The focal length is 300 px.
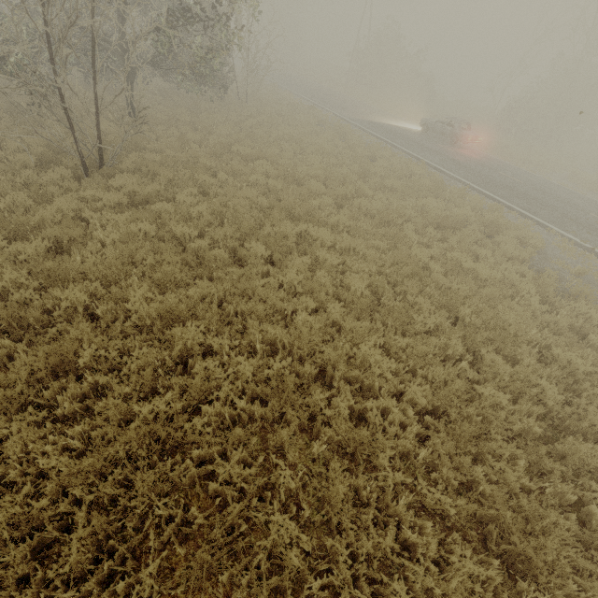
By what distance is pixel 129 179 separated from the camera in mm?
8602

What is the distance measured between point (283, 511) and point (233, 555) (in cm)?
70

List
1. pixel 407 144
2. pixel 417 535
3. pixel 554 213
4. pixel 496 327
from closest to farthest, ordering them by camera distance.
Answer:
pixel 417 535
pixel 496 327
pixel 554 213
pixel 407 144

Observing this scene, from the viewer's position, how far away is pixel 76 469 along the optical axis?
347 cm

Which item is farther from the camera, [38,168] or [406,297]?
[38,168]

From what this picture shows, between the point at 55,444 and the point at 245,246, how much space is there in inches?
198

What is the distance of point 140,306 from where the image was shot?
515 cm

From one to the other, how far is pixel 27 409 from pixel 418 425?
5.15 m

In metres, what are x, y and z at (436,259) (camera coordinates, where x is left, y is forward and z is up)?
(-3.94, 8.54, 1.13)

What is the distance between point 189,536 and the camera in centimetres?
341

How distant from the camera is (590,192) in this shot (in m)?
17.7

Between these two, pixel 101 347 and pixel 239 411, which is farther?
pixel 101 347

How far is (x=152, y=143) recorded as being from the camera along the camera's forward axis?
11875 millimetres

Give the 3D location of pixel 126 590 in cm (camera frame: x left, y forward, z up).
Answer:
(171, 297, -289)

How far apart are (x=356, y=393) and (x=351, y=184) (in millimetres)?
8316

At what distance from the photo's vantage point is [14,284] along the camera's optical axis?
5.27 m

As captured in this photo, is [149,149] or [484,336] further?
[149,149]

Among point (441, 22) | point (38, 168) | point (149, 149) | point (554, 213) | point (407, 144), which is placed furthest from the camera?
point (441, 22)

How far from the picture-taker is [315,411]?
464cm

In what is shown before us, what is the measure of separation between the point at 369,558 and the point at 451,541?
1.09m

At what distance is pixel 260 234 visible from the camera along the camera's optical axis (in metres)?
7.66
